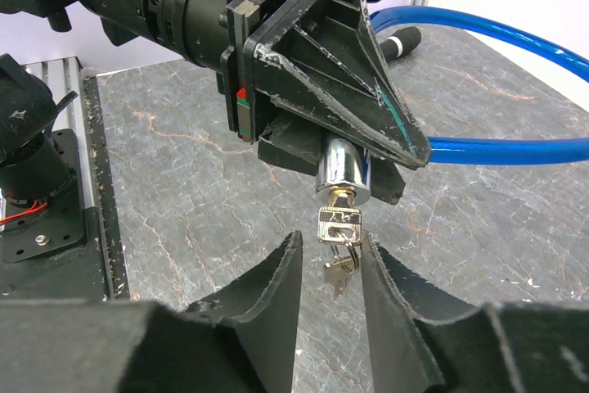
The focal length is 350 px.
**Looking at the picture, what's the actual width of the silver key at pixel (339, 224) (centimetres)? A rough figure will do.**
2 centimetres.

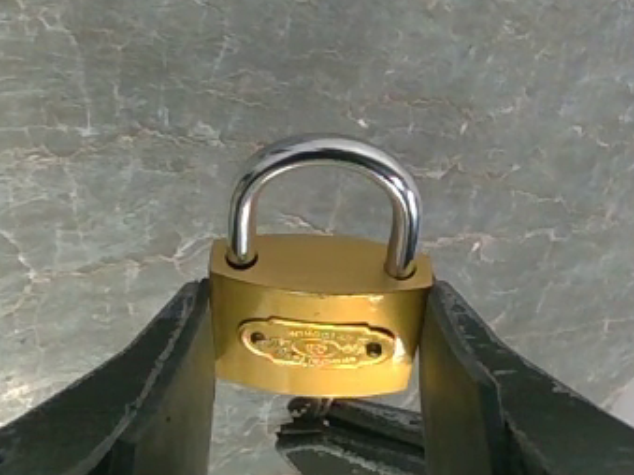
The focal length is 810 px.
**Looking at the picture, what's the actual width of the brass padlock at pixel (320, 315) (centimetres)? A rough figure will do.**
4 centimetres.

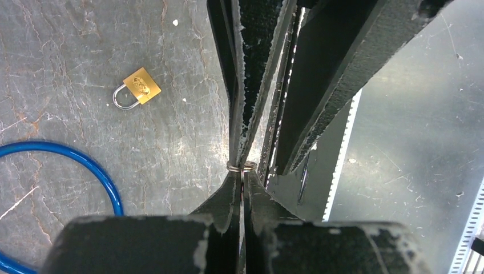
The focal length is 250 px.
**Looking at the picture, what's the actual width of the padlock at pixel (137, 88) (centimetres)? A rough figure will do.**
4 centimetres.

